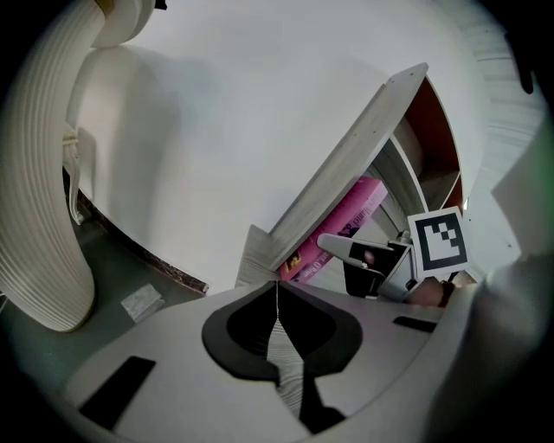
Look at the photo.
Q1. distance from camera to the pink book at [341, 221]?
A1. 0.186 m

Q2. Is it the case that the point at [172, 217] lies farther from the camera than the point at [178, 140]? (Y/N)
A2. Y

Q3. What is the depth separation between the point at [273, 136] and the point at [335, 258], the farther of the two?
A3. 0.168 m

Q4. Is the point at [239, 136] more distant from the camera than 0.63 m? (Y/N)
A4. N

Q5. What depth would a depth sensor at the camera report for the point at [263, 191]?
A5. 0.326 m

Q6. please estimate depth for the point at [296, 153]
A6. 0.287 m

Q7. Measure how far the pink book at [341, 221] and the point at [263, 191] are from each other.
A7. 0.206 m

